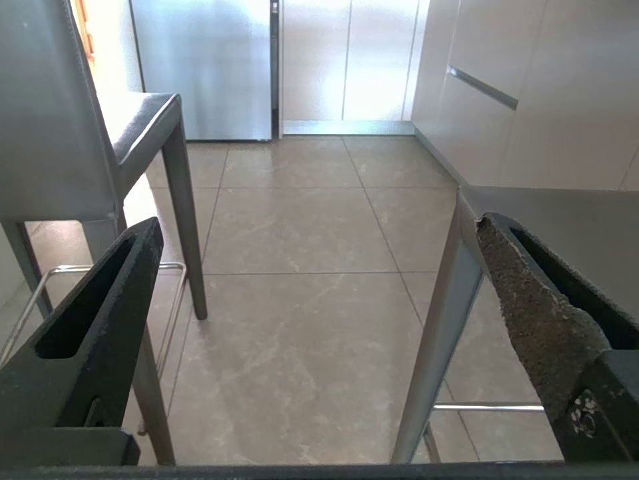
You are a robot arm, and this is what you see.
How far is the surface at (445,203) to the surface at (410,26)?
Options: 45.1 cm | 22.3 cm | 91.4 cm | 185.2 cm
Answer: 91.4 cm
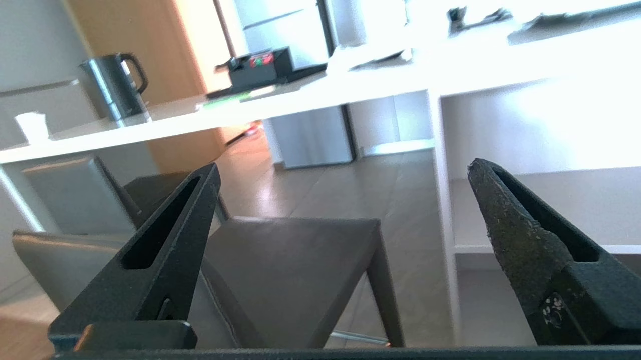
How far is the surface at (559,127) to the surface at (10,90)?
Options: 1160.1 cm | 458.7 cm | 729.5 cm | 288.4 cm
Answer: 288.4 cm
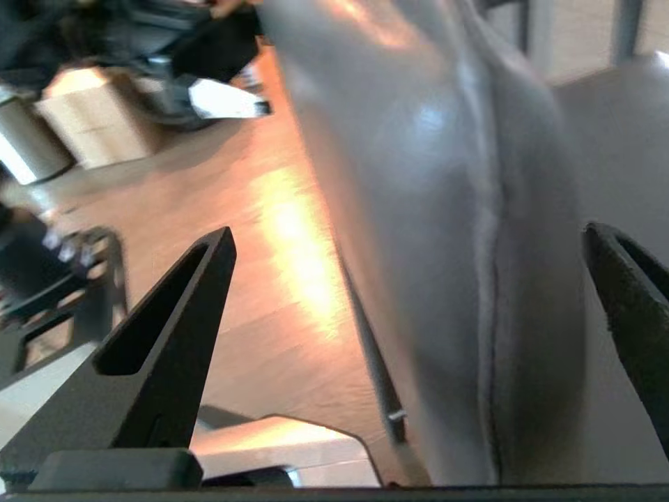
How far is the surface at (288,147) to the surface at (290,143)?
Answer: 2.5 cm
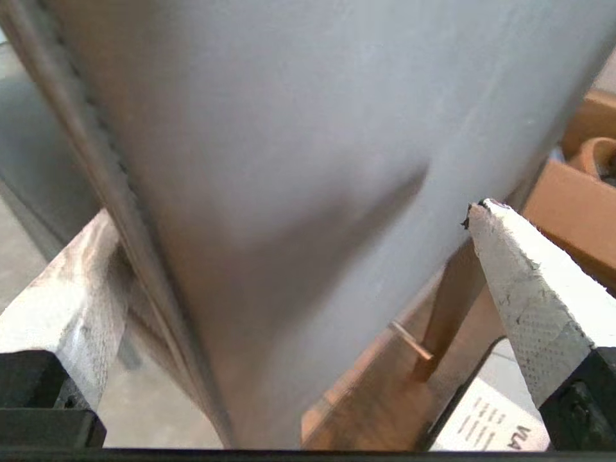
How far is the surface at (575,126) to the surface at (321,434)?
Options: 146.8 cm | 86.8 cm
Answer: 86.8 cm
